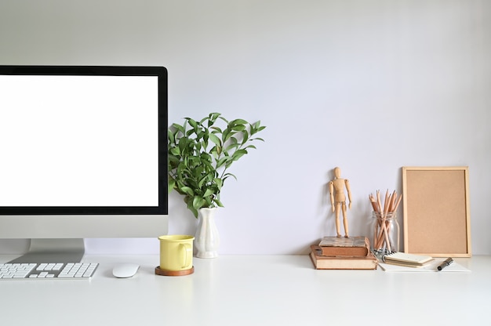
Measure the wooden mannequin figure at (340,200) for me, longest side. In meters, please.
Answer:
Roughly 0.181 m
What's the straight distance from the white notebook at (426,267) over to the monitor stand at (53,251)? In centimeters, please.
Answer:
Roughly 94.5 cm
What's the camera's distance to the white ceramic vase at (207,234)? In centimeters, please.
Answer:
Roughly 203.9 cm
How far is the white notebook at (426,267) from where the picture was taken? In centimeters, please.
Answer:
Roughly 191.5 cm
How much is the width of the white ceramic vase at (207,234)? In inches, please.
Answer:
Roughly 2.3 in
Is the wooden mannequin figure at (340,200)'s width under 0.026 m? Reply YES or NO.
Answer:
NO
